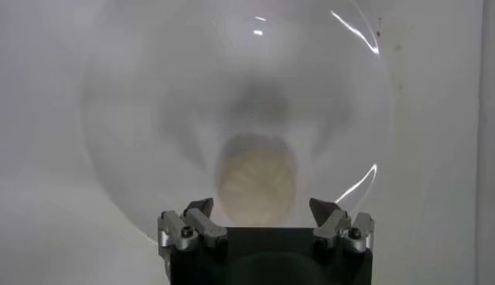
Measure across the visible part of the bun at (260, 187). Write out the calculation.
Physical size: about 8.4 cm
Endpoints: (219, 187), (295, 187)
Size in the image = 295 - 219 = 76 px
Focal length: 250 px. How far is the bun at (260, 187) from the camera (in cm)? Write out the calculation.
Distance from the camera = focal length * physical size / size in the image = 250 * 8.4 / 76 = 27.6 cm
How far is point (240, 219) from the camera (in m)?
0.274
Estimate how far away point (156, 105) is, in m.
0.255
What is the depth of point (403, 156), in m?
0.306
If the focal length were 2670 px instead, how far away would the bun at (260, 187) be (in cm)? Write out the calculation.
Distance from the camera = focal length * physical size / size in the image = 2670 * 8.4 / 76 = 295.1 cm
